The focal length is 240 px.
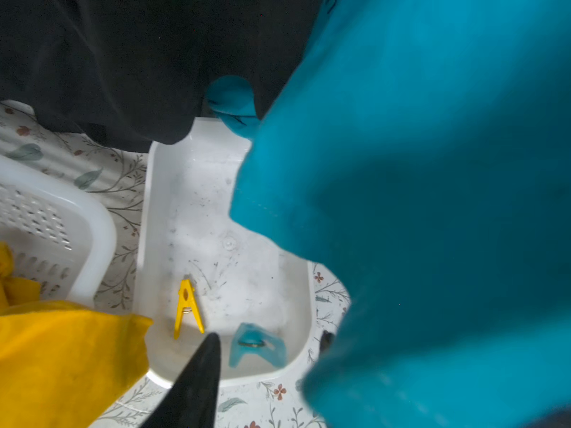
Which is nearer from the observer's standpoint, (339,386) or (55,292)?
(339,386)

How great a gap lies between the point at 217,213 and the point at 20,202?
176 millimetres

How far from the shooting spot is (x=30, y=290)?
0.198 meters

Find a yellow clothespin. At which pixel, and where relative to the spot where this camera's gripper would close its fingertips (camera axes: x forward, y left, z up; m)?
[187, 310], offset (0.164, 0.104, -0.049)

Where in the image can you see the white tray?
(223, 222)

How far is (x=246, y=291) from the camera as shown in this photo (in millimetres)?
294

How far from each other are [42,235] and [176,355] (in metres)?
0.167

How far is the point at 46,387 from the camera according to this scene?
13.1cm

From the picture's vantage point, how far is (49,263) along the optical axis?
8.55 inches

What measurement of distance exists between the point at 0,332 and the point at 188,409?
0.494ft

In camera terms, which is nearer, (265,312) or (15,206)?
(15,206)

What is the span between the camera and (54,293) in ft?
0.702

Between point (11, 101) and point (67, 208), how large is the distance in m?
0.193

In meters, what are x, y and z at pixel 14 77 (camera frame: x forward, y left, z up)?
(0.229, 0.279, 0.131)

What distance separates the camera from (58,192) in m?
0.164

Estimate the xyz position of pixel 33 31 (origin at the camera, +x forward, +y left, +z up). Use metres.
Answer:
(0.235, 0.267, 0.180)

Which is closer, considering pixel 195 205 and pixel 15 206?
pixel 15 206

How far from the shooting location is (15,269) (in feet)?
0.677

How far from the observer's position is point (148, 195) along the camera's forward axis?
22.8cm
